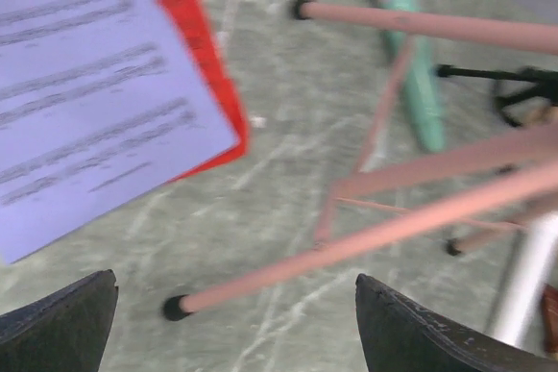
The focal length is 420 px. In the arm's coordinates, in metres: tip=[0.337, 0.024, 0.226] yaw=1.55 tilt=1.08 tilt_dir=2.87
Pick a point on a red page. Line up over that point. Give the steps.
Red page: at (199, 42)
Where the gripper would land: (134, 285)
Offset right in the image ≈ 0.043 m
Offset up in the image ≈ 0.216 m
Image right, in the arm's axes = (cos(yaw), sin(yaw)) = (cos(1.55), sin(1.55)) = (0.021, 1.000)
Image up, in the arm's axes = (-sin(yaw), cos(yaw)) = (-1.000, 0.021)
Move = offset right · image right + offset up · image up = 0.043 · (0.021, 1.000) + 0.216 · (-1.000, 0.021) = (-0.215, 0.048) m
Target = tip + move = (0.337, 0.024) + (-0.215, 0.048) = (0.122, 0.072) m
Distance to move = √((-0.215)² + 0.048²) = 0.220 m
Already lined up (within 0.02 m)? 0.220 ≥ 0.02, so no
